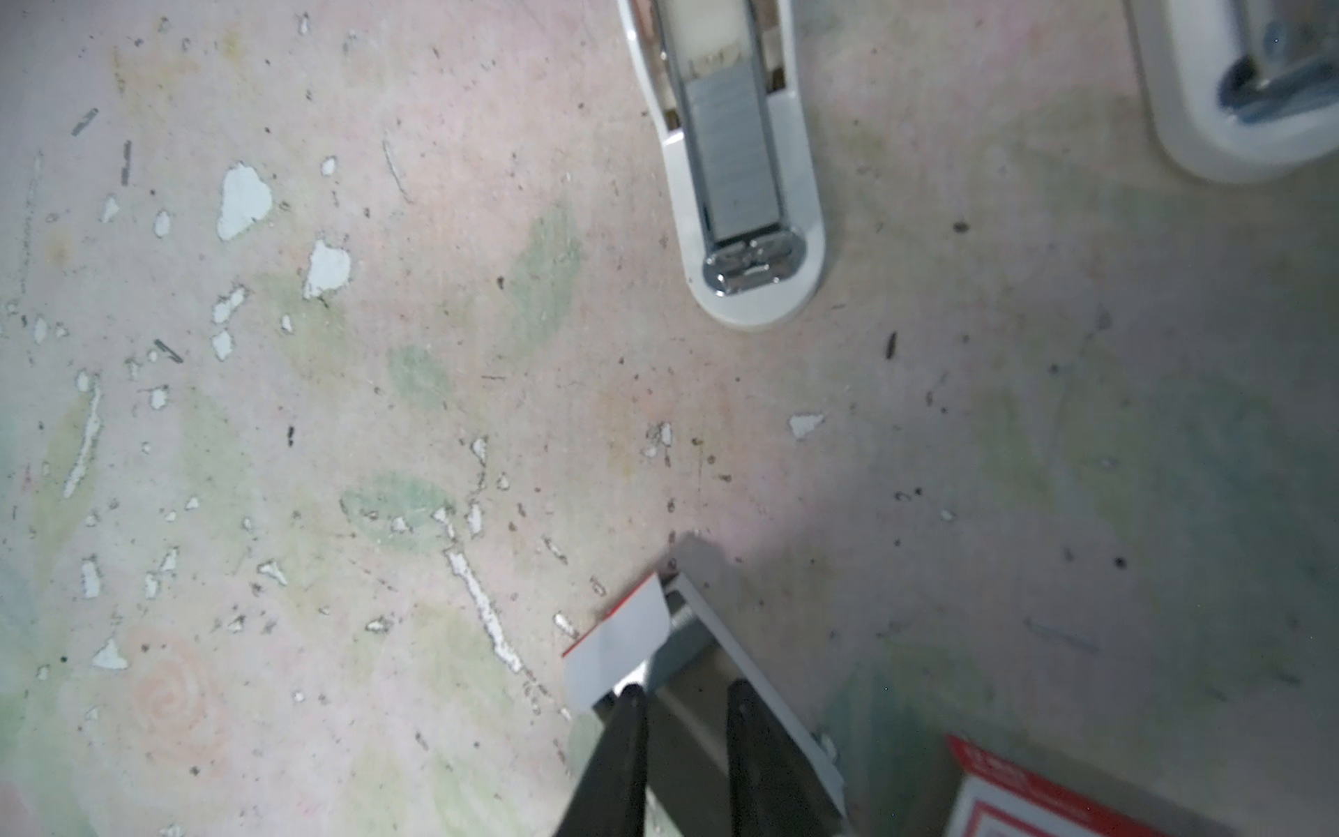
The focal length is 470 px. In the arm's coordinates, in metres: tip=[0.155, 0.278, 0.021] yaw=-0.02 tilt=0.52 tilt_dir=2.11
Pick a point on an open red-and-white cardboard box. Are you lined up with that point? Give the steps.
Open red-and-white cardboard box: at (616, 646)
Spot straight below the gripper: (681, 697)
Error right in the image: about -0.014 m
Error up in the image: about 0.009 m
Image right, in the arm's axes = (cos(yaw), sin(yaw)) = (cos(-0.02), sin(-0.02)) = (1.000, -0.020)
Image up, in the arm's axes = (-sin(yaw), cos(yaw)) = (0.020, 1.000)
Move = error right * image right + error up * image up = -0.014 * (1.000, -0.020) + 0.009 * (0.020, 1.000) = (-0.014, 0.009) m
Target = tip + move = (0.155, 0.278) + (-0.014, 0.009) = (0.141, 0.287) m
Length of the move = sqrt((-0.014)^2 + 0.009^2) = 0.017 m
Lined up (within 0.02 m)? 0.017 < 0.02, so yes
